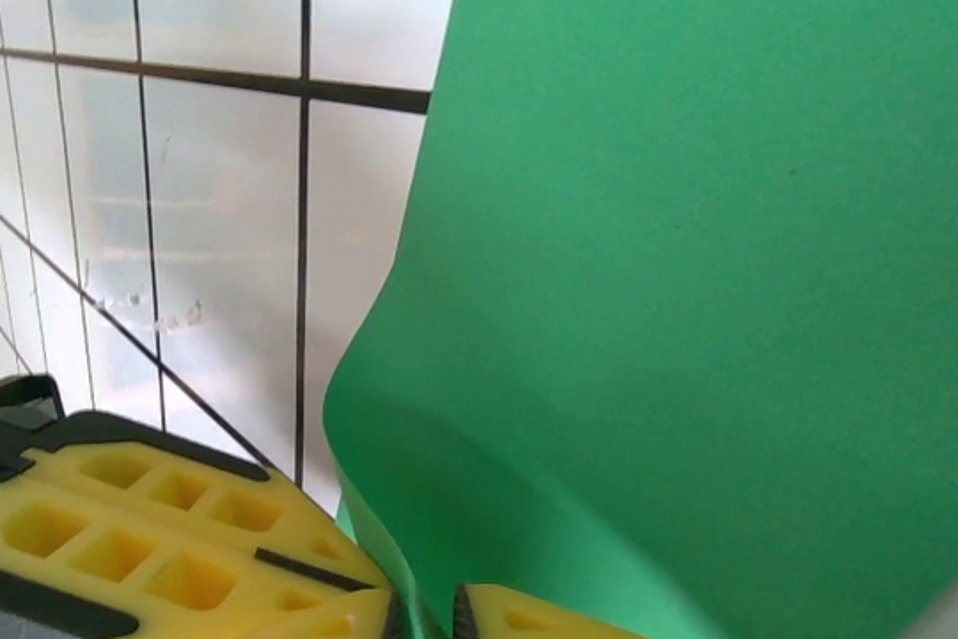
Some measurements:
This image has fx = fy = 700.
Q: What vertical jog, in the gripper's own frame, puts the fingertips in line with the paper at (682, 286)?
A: 4.2 cm up
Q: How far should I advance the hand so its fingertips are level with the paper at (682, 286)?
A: roughly 1.6 cm
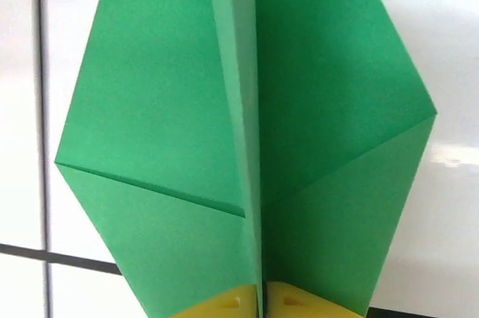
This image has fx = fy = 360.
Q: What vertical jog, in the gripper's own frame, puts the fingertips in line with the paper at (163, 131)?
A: 3.9 cm up
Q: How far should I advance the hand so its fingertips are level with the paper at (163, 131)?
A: roughly 2.2 cm
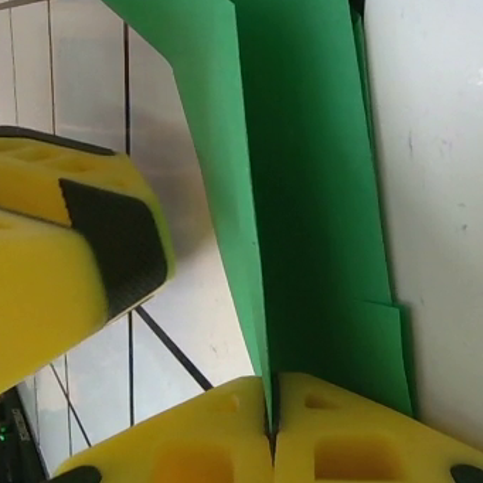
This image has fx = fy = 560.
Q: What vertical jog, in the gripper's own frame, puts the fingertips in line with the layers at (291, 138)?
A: 4.0 cm up
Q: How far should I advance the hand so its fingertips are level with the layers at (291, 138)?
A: roughly 2.1 cm
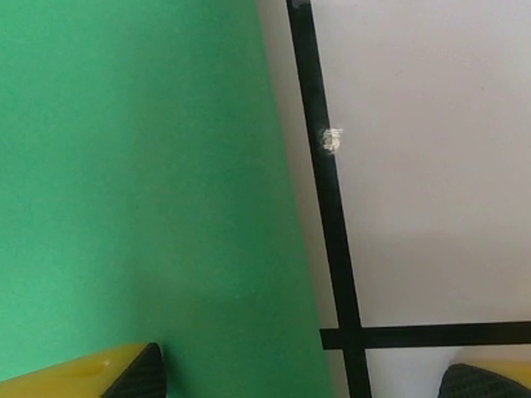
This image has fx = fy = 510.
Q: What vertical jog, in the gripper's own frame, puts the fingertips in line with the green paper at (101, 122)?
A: 4.4 cm up
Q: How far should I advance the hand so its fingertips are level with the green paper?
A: roughly 1.0 cm
